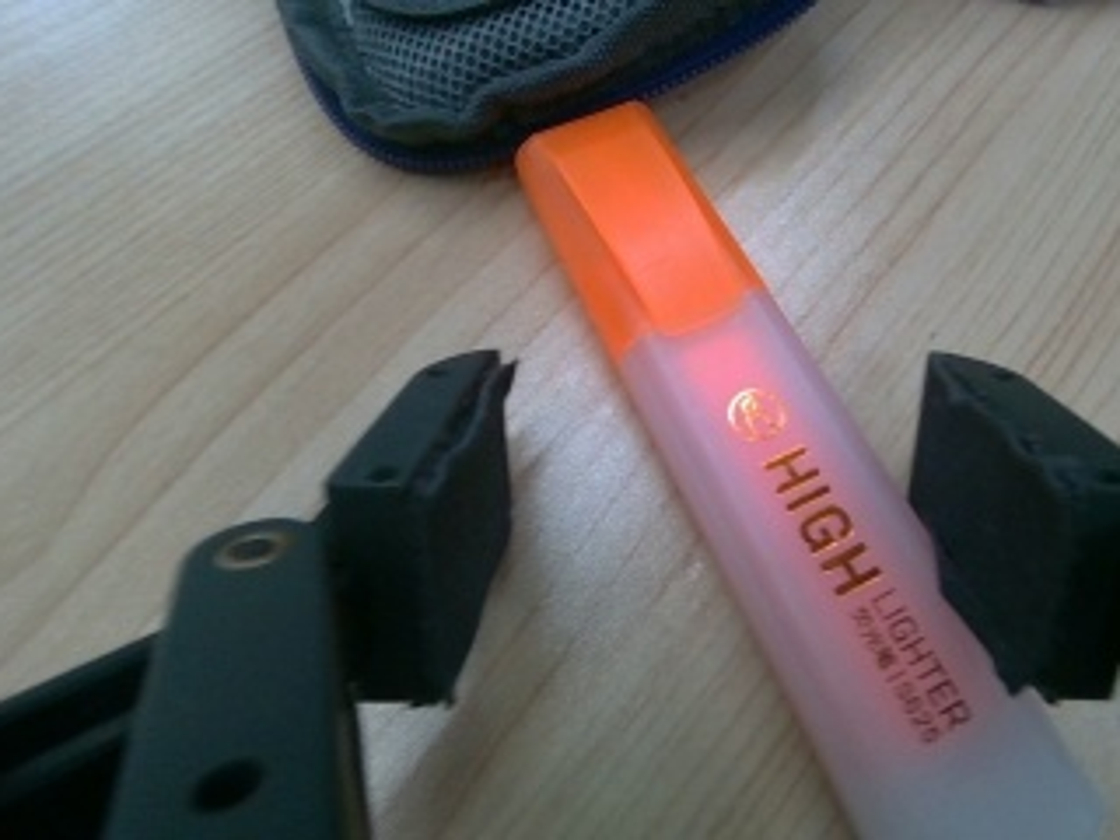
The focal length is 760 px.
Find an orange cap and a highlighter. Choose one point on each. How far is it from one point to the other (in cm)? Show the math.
Orange cap: pixel (663, 271), depth ≈ 10.7 cm
Highlighter: pixel (939, 750), depth ≈ 8.4 cm
Gap across the image ≈ 6.6 cm
Depth gap = 10.7 - 8.4 = 2.3 cm
Total distance = √(gap across the image² + depth gap²) = √(6.6² + 2.3²) = 7.0 cm
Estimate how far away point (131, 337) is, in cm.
11.6
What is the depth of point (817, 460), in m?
0.097
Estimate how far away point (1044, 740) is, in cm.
8.5
